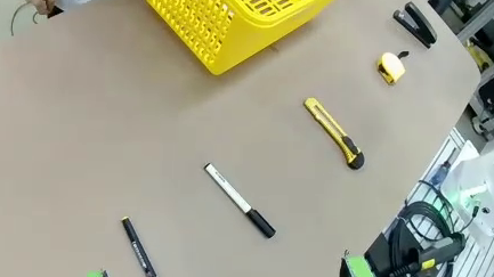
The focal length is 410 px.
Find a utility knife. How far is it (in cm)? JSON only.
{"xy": [333, 131], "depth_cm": 66.5}
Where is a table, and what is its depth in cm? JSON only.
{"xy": [38, 155], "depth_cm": 52.4}
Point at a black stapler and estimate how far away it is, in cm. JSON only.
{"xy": [413, 24], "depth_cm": 87.6}
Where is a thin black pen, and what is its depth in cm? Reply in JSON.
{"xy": [145, 263], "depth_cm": 50.3}
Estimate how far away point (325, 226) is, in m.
0.602
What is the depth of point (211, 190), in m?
0.573
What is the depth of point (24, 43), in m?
0.579
